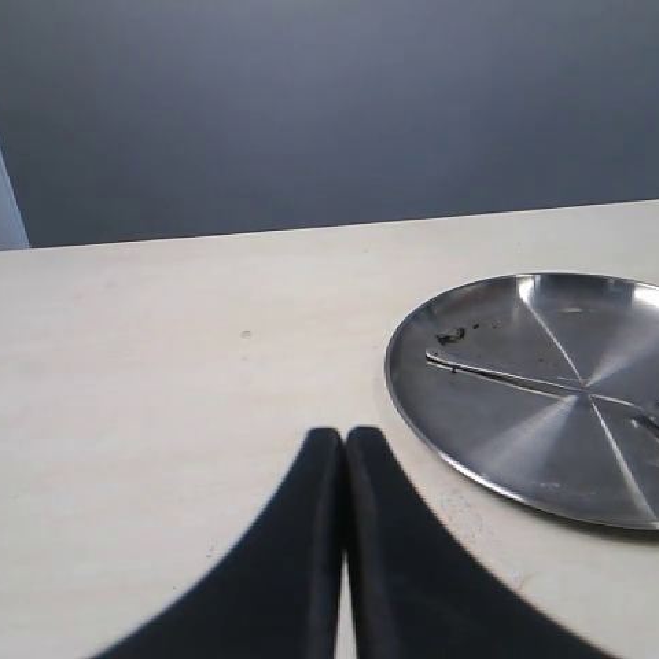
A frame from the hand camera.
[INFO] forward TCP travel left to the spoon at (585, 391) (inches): 11
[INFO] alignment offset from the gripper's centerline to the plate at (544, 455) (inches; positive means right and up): +5, -6
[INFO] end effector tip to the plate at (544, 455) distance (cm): 30
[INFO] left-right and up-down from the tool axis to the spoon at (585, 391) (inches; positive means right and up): +6, -5
